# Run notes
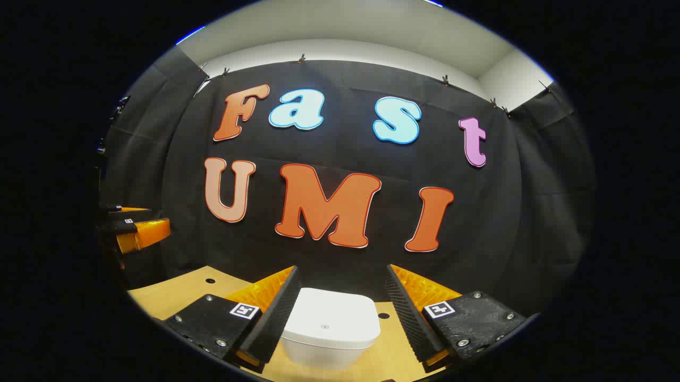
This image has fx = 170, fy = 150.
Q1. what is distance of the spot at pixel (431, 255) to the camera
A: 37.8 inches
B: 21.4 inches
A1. B

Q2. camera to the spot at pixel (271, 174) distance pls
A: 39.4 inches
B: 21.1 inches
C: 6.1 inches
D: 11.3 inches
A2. B

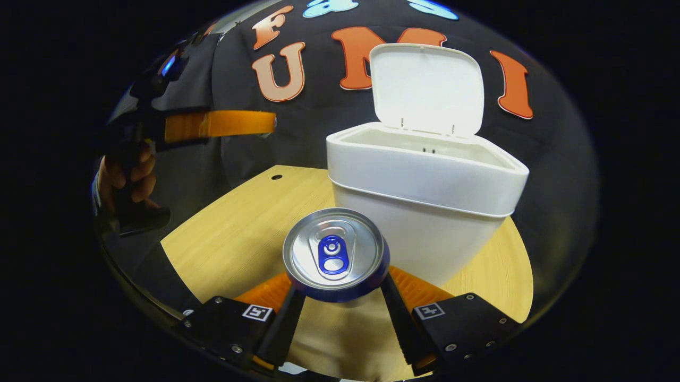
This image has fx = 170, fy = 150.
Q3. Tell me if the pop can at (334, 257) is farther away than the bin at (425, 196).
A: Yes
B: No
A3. B

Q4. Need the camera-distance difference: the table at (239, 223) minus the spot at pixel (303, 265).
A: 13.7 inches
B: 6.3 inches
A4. A

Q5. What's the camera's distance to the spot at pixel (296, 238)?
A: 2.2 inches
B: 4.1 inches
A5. B

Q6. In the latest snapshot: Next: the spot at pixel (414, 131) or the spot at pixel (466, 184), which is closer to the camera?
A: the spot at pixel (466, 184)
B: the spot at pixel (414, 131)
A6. A

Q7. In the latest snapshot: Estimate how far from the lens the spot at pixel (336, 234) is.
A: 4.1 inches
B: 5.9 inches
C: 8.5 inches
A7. A

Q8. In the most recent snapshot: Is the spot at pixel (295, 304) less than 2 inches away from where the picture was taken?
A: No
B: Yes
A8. A

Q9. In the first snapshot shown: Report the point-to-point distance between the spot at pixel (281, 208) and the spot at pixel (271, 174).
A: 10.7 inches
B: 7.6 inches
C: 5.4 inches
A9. C

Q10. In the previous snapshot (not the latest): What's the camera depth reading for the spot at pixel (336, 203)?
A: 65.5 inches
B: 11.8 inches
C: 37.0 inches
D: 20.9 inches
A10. D

